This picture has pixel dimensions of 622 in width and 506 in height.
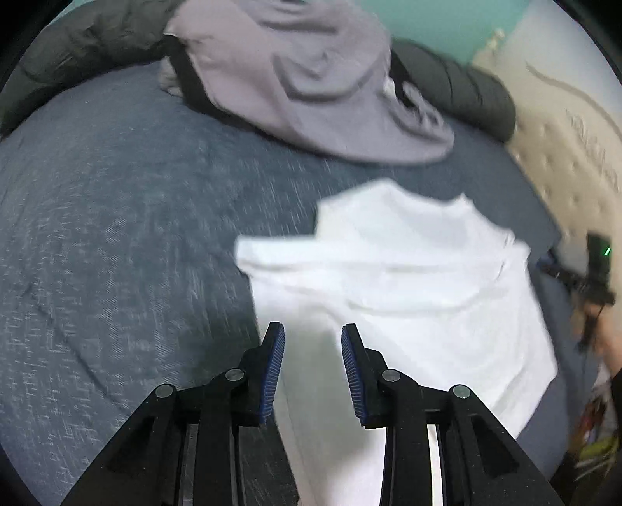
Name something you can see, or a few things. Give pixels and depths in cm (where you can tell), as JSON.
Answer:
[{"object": "blue bedspread", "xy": [116, 253], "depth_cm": 11.3}, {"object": "white T-shirt", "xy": [408, 280], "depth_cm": 17.7}, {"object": "crumpled grey garment", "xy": [311, 78], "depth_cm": 22.4}, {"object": "cream tufted headboard", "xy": [563, 136]}]

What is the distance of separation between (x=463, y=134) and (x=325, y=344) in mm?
756

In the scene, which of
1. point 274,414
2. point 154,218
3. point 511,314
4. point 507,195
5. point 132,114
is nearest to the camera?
point 274,414

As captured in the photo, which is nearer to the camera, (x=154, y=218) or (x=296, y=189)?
(x=154, y=218)

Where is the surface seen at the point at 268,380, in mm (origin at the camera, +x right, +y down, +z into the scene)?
(-15, 39, 72)

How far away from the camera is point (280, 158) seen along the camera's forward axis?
0.198 m

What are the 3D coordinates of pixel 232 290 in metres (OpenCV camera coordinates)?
(-0.046, 0.015, 0.132)

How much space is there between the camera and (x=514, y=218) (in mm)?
395

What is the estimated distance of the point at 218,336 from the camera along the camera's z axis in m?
0.118

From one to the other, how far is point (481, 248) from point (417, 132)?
203 mm

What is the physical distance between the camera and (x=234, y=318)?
125 mm

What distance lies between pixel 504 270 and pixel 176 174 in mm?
386

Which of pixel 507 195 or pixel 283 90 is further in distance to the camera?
pixel 507 195

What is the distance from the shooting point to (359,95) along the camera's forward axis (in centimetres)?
27.6

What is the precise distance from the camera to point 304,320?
13.7cm

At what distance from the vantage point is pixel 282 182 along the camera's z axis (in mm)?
185

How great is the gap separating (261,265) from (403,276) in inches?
4.28

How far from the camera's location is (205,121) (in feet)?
0.621
